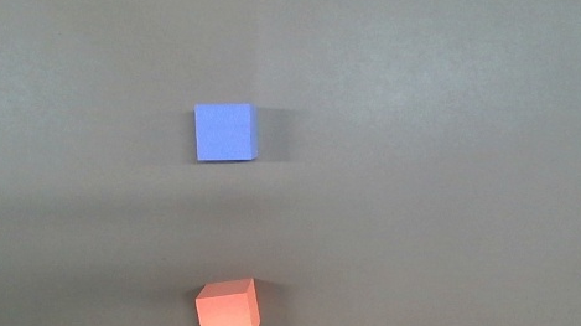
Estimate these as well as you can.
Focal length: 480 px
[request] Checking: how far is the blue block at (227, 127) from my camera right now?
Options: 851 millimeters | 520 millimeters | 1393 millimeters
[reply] 520 millimeters
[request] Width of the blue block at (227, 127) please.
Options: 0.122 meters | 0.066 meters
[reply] 0.066 meters
